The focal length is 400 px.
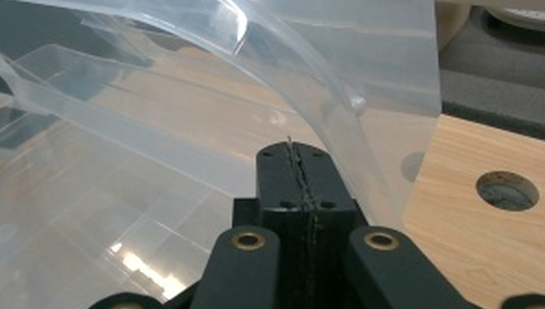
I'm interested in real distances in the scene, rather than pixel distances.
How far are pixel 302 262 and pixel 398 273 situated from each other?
2.4 centimetres

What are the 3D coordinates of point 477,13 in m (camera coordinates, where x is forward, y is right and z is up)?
(1.922, 0.970, 0.668)

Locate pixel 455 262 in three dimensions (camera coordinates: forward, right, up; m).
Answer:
(0.324, 0.145, -0.085)

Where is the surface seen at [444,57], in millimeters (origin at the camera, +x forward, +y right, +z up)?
(1684, 712, 402)

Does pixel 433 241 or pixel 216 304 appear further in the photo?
pixel 433 241

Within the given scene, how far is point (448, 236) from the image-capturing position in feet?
1.126

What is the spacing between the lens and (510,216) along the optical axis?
350mm

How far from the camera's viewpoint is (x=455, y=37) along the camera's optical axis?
179.4cm

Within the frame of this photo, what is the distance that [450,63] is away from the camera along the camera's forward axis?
5.401 feet

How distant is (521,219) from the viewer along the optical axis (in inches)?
13.62

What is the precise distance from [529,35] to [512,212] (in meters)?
1.697

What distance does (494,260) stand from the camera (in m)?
0.322

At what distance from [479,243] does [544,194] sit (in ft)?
0.278

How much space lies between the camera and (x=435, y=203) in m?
0.372

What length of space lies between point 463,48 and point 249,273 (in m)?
1.897

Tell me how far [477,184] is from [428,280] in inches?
14.18

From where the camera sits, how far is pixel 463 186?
0.382m

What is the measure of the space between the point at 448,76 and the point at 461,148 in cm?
129.6

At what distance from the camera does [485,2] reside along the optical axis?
1.269 meters
